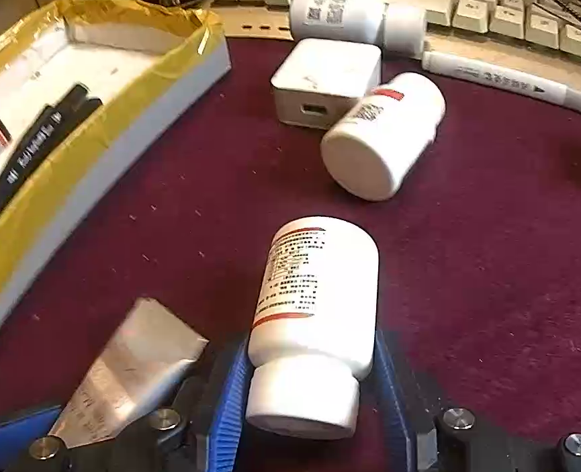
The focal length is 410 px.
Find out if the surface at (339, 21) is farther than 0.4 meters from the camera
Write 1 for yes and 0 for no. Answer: 0
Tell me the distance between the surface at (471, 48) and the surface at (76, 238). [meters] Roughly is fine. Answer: about 0.24 meters
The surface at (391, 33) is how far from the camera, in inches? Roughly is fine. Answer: about 8 inches
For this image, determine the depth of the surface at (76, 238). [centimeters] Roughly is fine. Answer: about 18 centimeters
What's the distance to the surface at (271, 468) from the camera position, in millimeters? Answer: about 113 millimeters
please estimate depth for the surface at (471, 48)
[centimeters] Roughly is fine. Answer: about 21 centimeters
